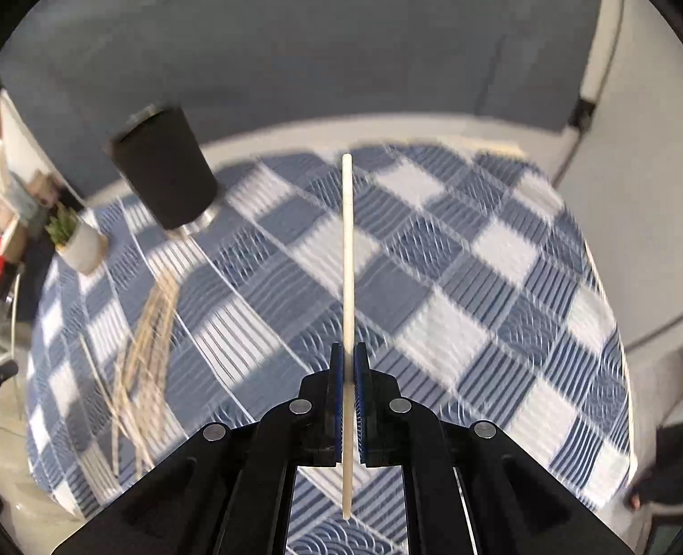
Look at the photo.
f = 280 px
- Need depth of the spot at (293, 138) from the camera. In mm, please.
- 434 mm
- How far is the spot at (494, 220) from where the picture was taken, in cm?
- 31.3 cm
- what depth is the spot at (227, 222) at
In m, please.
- 0.344 m
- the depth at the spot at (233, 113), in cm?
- 39.0 cm
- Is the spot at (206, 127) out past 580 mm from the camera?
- no
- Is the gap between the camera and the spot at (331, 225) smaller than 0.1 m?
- no
